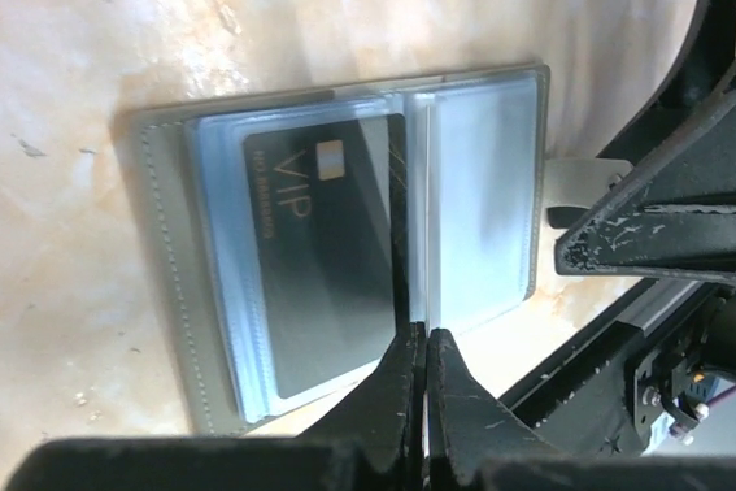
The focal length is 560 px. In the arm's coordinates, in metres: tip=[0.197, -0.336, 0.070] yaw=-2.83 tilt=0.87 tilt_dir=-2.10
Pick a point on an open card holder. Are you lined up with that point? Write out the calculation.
Open card holder: pixel (168, 278)
Going straight down, the gripper lands at: (330, 294)
Offset right in the picture ≈ -0.046 m
Offset up in the picture ≈ 0.014 m
Picture right, in the arm's axes = (cos(yaw), sin(yaw)) = (cos(-2.83), sin(-2.83)) = (-0.952, -0.307)
Picture up, in the arm's axes = (-sin(yaw), cos(yaw)) = (0.307, -0.952)
Move = offset right · picture right + offset up · picture up = -0.046 · (-0.952, -0.307) + 0.014 · (0.307, -0.952) = (0.048, 0.001) m
New position = tip + move = (0.197, -0.336) + (0.048, 0.001) = (0.245, -0.335) m
Length of the move = √(0.048² + 0.001²) = 0.048 m
Lined up (within 0.02 m)? 0.048 ≥ 0.02, so no
